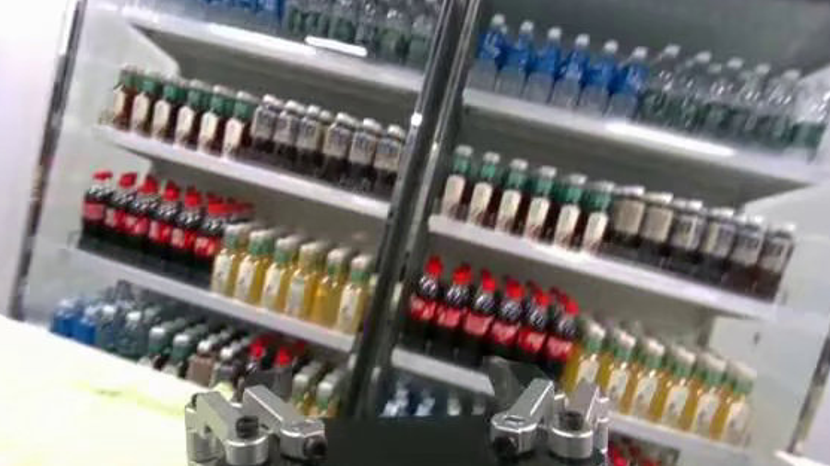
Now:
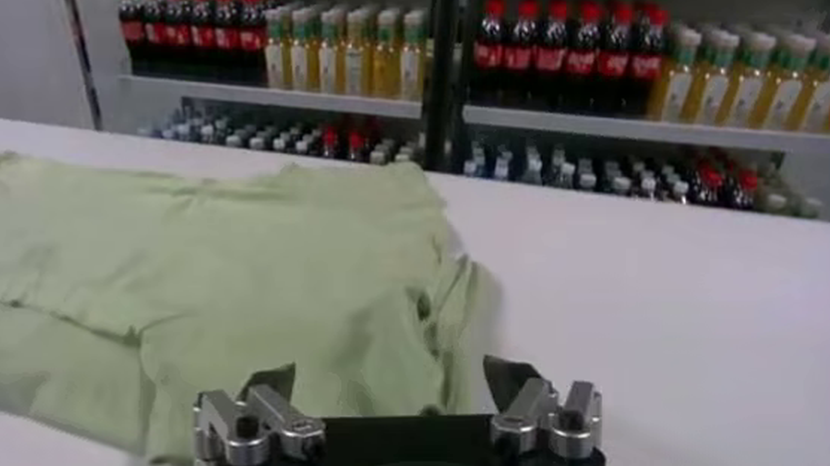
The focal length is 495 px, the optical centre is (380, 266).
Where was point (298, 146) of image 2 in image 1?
[224, 352]
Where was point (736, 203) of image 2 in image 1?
out of view
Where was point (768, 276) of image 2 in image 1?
out of view
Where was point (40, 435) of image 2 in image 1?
out of view
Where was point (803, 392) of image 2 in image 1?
out of view
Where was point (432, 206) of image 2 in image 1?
hidden
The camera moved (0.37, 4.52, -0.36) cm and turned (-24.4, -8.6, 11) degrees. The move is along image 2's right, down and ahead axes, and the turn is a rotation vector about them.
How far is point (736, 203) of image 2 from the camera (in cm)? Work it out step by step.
Match in image 1: out of view, so can't triangulate
Depth: about 120.9 cm
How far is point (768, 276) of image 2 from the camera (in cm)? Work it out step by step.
Match in image 1: out of view, so can't triangulate
Depth: about 42.2 cm
